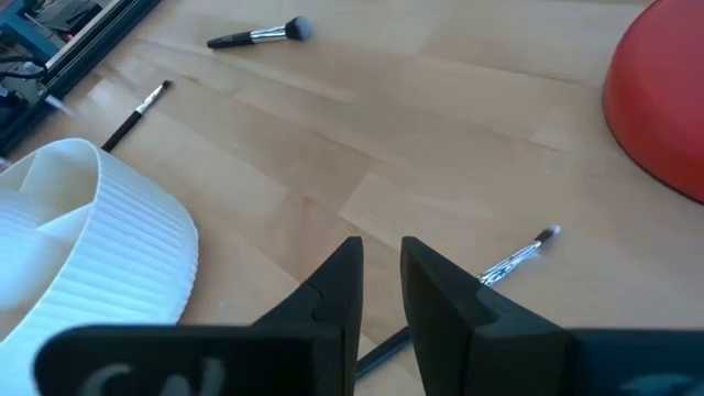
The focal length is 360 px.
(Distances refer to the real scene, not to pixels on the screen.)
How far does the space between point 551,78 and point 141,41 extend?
535 mm

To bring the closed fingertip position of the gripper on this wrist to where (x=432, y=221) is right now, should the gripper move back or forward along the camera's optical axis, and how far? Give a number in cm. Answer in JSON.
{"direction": "forward", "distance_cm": 10.4}

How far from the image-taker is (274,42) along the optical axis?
0.378 m

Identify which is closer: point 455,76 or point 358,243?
point 358,243

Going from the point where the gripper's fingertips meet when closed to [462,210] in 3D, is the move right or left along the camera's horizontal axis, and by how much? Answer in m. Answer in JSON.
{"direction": "right", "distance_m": 0.057}

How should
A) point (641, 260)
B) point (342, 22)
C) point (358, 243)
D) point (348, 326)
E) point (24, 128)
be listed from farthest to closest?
point (24, 128) > point (342, 22) > point (641, 260) > point (358, 243) > point (348, 326)

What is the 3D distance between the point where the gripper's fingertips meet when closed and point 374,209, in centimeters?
12.4

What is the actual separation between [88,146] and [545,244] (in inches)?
10.78

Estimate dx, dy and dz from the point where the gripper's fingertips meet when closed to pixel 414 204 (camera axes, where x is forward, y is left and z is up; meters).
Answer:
(0.115, -0.031, 0.015)

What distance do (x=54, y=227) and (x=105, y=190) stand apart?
0.036 m

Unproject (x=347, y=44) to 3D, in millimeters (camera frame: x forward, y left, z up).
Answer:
(329, 0, 142)

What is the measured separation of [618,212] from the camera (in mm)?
178

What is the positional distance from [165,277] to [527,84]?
0.875ft

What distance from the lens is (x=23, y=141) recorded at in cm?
49.4

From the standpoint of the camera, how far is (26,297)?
199mm

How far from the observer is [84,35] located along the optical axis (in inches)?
22.01

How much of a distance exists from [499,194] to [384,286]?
0.086 metres

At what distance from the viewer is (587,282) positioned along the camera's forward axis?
6.65 inches

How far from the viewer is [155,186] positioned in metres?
0.249

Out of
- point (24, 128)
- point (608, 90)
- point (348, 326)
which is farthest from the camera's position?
point (24, 128)

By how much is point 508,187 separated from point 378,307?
10.2cm

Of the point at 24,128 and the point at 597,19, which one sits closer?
the point at 597,19

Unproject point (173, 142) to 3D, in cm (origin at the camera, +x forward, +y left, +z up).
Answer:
(35.5, 17.3, 5.6)

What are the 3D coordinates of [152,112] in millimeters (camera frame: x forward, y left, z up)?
(400, 219, 97)

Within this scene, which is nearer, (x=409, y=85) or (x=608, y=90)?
(x=608, y=90)

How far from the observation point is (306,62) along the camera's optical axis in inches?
13.31

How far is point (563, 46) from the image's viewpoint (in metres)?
0.240
